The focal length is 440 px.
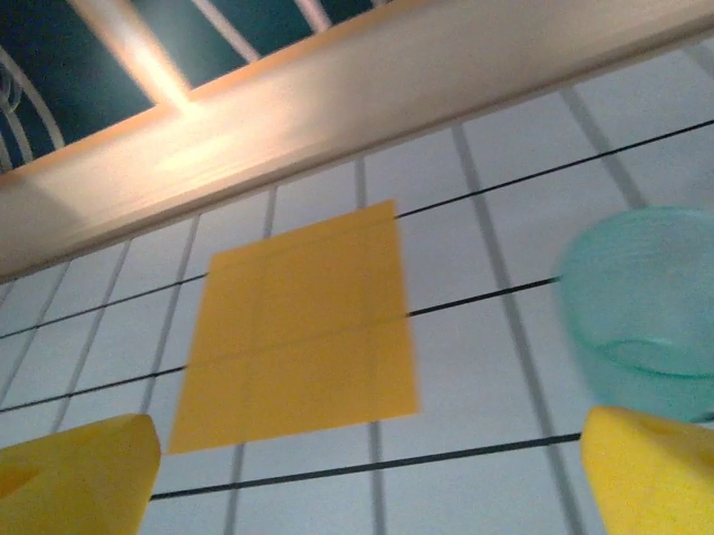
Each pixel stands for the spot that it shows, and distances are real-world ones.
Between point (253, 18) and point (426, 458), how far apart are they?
0.380 meters

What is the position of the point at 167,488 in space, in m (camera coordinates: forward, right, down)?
(0.308, -0.133, 0.153)

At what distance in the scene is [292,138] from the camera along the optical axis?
46.8 cm

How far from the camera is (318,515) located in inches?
10.19

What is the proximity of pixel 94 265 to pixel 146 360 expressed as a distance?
0.674 feet

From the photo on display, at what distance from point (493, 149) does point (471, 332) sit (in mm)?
179

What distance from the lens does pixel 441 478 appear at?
0.805ft

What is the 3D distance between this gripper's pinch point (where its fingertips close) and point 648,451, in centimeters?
5.1

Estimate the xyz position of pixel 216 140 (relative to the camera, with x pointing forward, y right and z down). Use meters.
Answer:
(0.469, -0.149, -0.140)

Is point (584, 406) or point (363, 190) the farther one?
point (363, 190)

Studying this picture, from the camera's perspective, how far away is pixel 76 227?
0.561m

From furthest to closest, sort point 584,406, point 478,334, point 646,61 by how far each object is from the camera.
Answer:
point 646,61, point 478,334, point 584,406

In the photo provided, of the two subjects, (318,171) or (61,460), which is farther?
(318,171)

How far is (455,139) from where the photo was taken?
1.347 ft

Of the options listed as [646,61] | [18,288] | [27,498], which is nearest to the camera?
[27,498]

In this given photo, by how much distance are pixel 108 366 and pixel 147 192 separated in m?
0.214

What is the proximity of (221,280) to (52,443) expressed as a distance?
35.1 centimetres

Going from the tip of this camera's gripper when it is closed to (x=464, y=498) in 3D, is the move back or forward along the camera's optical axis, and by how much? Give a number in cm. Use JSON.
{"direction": "forward", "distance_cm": 14.2}

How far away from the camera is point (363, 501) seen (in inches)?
10.02

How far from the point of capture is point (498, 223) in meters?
0.335

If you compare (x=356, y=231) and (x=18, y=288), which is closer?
(x=356, y=231)

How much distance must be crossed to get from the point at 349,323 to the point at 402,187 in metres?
0.141

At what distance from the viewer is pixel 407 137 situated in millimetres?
442

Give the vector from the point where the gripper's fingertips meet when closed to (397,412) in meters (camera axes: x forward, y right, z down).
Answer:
(0.185, 0.024, 0.055)

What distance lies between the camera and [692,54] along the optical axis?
1.185 feet

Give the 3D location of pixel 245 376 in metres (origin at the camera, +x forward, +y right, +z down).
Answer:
(0.341, -0.086, 0.081)

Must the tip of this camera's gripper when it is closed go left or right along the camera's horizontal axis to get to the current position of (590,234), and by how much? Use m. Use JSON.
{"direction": "right", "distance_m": 0.097}
